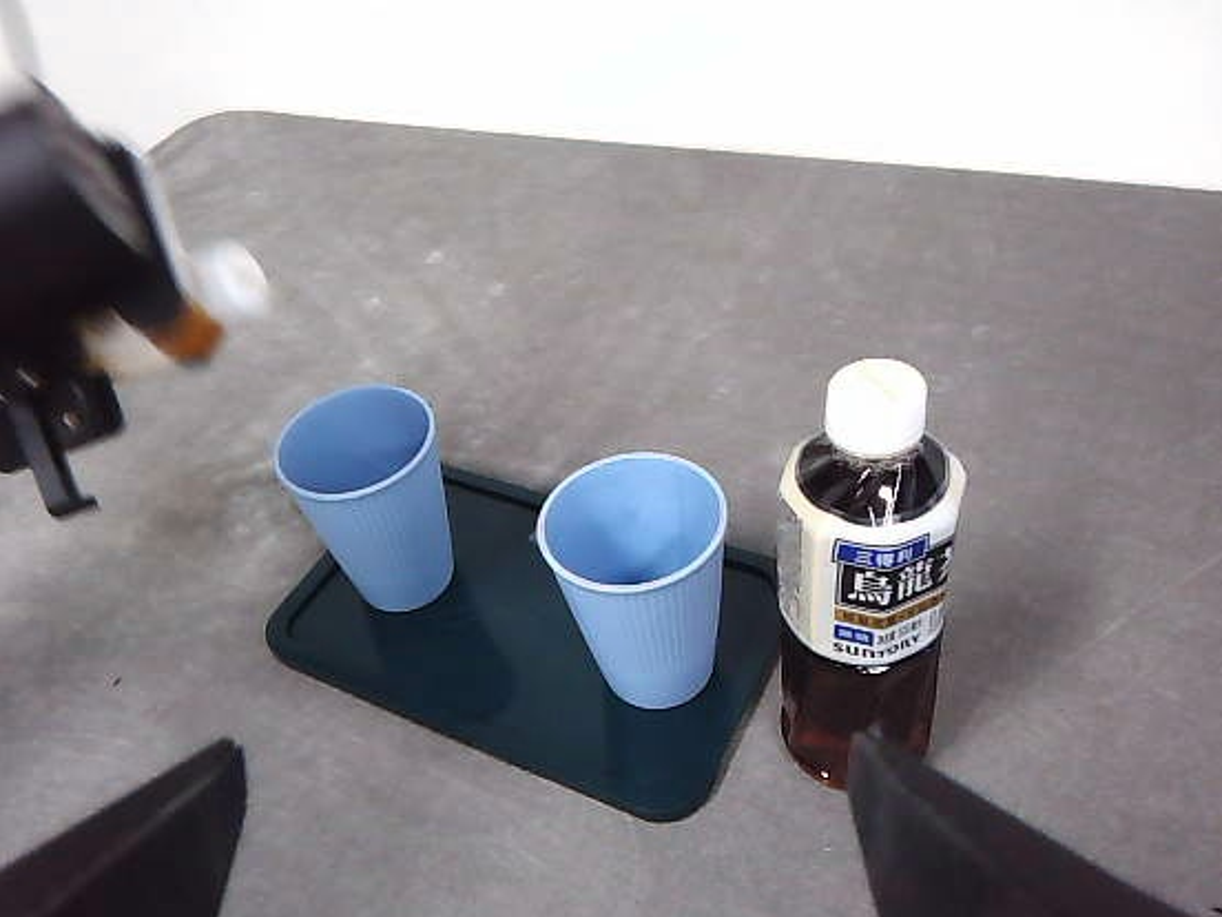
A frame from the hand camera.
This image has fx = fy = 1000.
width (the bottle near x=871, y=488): 5.9 centimeters
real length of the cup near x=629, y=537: 11.7 centimeters
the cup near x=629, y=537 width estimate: 7.3 centimeters
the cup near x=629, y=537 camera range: 48.5 centimeters
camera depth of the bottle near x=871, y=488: 33.1 centimeters
